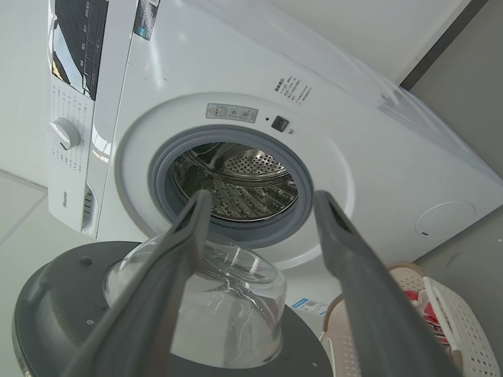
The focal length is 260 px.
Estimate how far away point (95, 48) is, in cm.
37.0
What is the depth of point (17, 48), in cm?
92.9
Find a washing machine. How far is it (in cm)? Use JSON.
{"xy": [209, 98], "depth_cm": 41.1}
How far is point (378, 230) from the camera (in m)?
0.554
